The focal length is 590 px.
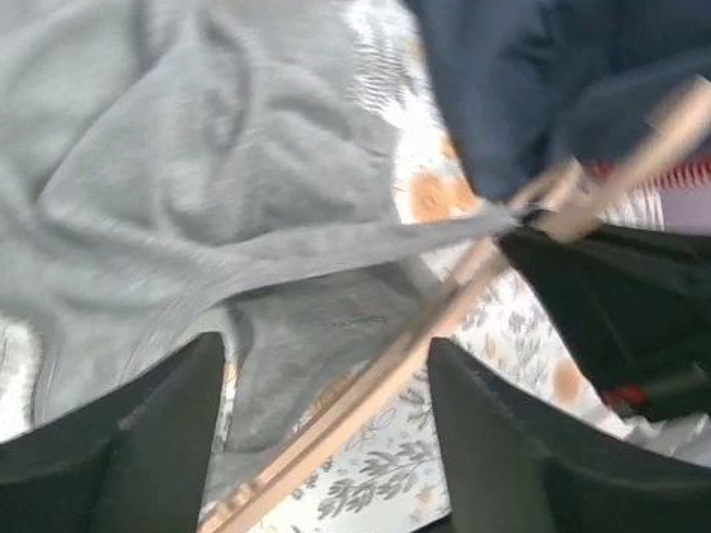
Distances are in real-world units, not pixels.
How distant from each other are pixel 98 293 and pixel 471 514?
258 mm

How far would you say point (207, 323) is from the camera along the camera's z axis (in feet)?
1.124

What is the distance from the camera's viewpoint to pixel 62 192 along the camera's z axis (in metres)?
0.291

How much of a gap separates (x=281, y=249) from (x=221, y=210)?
40mm

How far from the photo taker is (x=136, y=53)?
11.37 inches

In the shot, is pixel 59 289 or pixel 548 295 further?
pixel 59 289

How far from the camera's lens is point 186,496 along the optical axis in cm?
11.2

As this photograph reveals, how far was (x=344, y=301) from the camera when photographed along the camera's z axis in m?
0.401

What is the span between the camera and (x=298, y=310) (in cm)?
38.2

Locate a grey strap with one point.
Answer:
(357, 246)

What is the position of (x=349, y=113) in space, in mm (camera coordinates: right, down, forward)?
(-4, -91, 357)

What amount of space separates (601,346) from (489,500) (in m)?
0.189

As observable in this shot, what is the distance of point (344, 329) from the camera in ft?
1.317

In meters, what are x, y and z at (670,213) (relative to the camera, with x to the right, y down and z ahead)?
(0.377, -0.063, 0.721)

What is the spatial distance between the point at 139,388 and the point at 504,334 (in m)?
0.434

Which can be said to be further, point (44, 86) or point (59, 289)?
point (59, 289)

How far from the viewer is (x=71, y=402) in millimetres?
295

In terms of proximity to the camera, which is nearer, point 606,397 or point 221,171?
point 606,397
